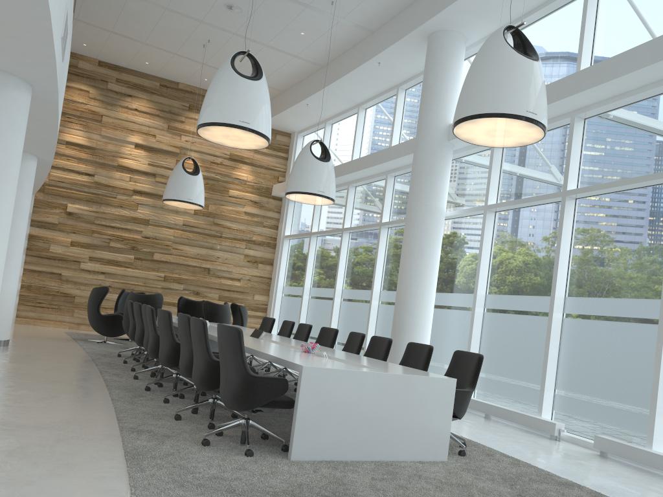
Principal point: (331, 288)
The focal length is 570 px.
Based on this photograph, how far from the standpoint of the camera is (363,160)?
1213 cm

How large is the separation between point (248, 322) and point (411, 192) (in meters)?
7.65

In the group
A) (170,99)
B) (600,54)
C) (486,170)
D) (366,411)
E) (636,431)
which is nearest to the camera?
(366,411)

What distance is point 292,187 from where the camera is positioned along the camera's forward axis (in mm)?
9597

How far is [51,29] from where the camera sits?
14.8ft

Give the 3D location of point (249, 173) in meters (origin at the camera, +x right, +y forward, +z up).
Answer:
(-2.26, 15.85, 3.18)

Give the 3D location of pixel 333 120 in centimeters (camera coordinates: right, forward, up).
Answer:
(6, 1454, 426)

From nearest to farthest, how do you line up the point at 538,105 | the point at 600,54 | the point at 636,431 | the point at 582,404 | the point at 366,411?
the point at 366,411 → the point at 538,105 → the point at 636,431 → the point at 582,404 → the point at 600,54

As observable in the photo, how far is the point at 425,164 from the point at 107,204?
28.3 feet

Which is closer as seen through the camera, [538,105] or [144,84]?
[538,105]

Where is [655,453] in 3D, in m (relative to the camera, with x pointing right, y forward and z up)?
(3.23, 5.72, -1.65)

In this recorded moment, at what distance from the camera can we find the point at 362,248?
502 inches

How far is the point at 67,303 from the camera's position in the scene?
14.0m

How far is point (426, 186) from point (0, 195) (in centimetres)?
622

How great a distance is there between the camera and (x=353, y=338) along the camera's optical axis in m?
7.98

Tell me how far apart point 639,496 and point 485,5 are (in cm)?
726

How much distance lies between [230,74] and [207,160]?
9.18 m

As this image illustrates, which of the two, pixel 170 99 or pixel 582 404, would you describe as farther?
pixel 170 99

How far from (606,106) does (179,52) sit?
9.67 metres

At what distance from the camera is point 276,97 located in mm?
15148

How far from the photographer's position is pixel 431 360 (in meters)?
10.1

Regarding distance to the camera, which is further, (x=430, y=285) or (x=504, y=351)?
(x=430, y=285)

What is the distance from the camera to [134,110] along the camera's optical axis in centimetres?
1461
